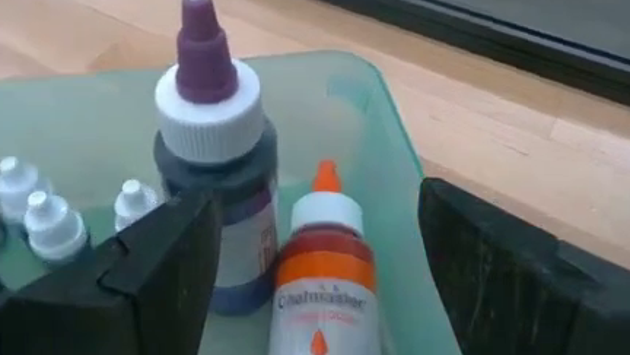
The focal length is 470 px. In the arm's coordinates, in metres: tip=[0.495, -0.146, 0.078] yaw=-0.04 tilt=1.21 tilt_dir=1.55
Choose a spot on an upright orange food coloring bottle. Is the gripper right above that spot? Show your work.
Upright orange food coloring bottle: pixel (320, 281)
Going straight down, the gripper lands at: (327, 303)
Offset right in the picture ~ -0.002 m
Offset up in the picture ~ 0.007 m
Picture right, in the arm's axes = (cos(yaw), sin(yaw)) = (cos(-0.04), sin(-0.04)) = (0.999, -0.040)
Picture up, in the arm's axes = (-sin(yaw), cos(yaw)) = (0.040, 0.999)
Move = offset right * picture right + offset up * picture up = -0.002 * (0.999, -0.040) + 0.007 * (0.040, 0.999) = (-0.002, 0.007) m
New position = tip + move = (0.495, -0.146) + (-0.002, 0.007) = (0.493, -0.139) m
Distance to move = sqrt((-0.002)**2 + 0.007**2) = 0.007 m
Lined up (within 0.02 m)? 0.007 < 0.02, so yes
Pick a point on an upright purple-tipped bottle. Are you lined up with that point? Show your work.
Upright purple-tipped bottle: pixel (213, 142)
Going straight down, the gripper lands at: (327, 303)
Offset right in the picture ~ -0.028 m
Offset up in the picture ~ 0.015 m
Picture right, in the arm's axes = (cos(yaw), sin(yaw)) = (cos(-0.04), sin(-0.04)) = (0.999, -0.040)
Picture up, in the arm's axes = (-sin(yaw), cos(yaw)) = (0.040, 0.999)
Move = offset right * picture right + offset up * picture up = -0.028 * (0.999, -0.040) + 0.015 * (0.040, 0.999) = (-0.027, 0.016) m
New position = tip + move = (0.495, -0.146) + (-0.027, 0.016) = (0.468, -0.130) m
Distance to move = sqrt((-0.027)**2 + 0.016**2) = 0.031 m
Lined up (within 0.02 m)? 0.031 >= 0.02, so no
